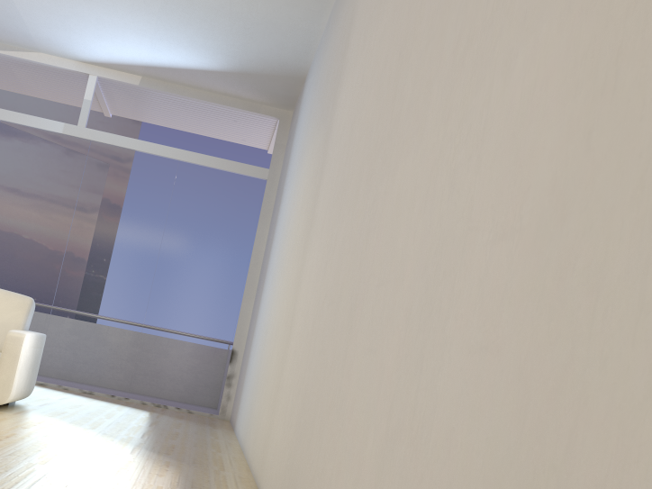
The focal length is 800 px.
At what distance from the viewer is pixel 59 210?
875 cm

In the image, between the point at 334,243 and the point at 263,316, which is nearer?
the point at 334,243

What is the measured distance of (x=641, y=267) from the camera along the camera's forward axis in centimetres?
89

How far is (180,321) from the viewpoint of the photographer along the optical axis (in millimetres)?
8790

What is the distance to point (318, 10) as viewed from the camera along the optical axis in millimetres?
6632

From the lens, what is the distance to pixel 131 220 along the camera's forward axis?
8859mm

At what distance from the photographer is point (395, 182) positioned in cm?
236

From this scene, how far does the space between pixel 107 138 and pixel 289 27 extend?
290 cm

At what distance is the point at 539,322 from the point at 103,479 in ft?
9.88

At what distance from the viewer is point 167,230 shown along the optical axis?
8.90 m

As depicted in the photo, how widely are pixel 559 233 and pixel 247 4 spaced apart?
19.9 feet

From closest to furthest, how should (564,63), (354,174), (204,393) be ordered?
(564,63), (354,174), (204,393)

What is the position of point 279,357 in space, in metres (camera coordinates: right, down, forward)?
(-0.27, 0.66, 4.68)

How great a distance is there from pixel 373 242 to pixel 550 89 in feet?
4.14

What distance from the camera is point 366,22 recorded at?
394 cm

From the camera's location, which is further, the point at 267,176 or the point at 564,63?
the point at 267,176

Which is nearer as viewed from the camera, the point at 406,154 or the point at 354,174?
the point at 406,154

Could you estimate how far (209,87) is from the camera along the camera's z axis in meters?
9.01

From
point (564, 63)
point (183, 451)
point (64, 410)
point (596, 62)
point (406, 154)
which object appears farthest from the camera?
point (64, 410)

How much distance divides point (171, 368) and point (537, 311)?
26.0 ft

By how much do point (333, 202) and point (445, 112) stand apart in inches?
70.7

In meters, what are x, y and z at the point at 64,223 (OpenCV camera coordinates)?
(-2.88, -0.23, 8.74)

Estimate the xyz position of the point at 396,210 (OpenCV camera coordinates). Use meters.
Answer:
(0.20, -0.10, 2.26)
